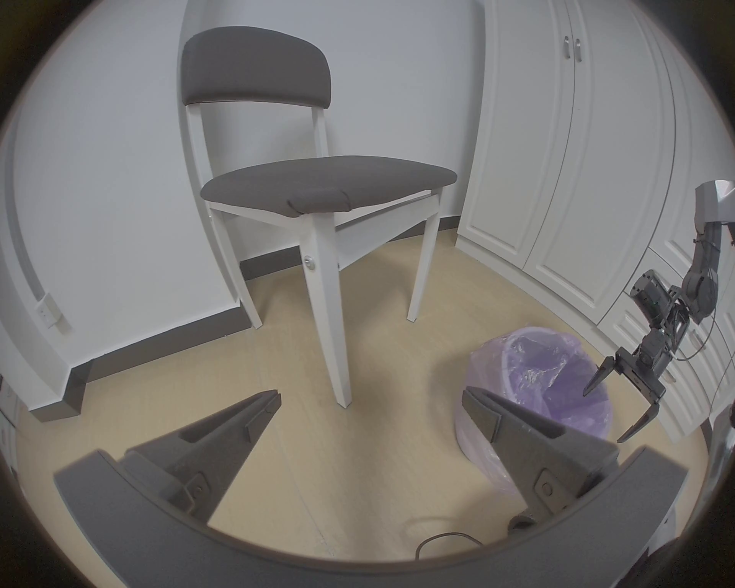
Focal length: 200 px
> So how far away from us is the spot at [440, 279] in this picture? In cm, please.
about 80.7cm
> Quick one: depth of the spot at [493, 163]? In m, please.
about 0.671m
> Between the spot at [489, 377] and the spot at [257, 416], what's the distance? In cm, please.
about 28.8cm
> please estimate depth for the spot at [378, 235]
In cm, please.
about 23.7cm
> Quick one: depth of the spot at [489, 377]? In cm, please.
about 24.3cm
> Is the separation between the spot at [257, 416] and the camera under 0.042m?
no
